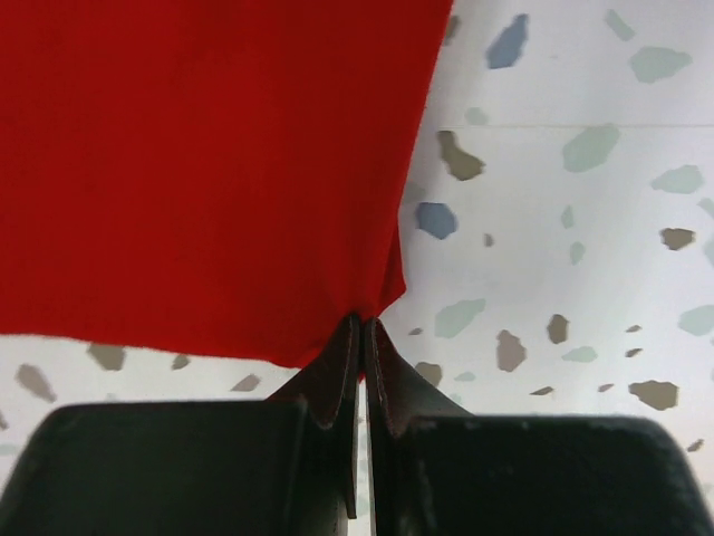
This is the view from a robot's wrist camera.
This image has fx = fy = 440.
- Depth to the spot at x=444, y=220, please.
- roughly 0.152 meters
- How far is the spot at x=102, y=384 from me, looking through this camera?
- roughly 0.183 meters
- The spot at x=539, y=398 vs the spot at x=261, y=178: is the first one nearer the camera? (yes/no)
- no
- whats closer to the camera the spot at x=472, y=367 or the spot at x=11, y=166
- the spot at x=11, y=166
- How far is the spot at x=476, y=48 from me, looking through this camera?
- roughly 0.127 meters
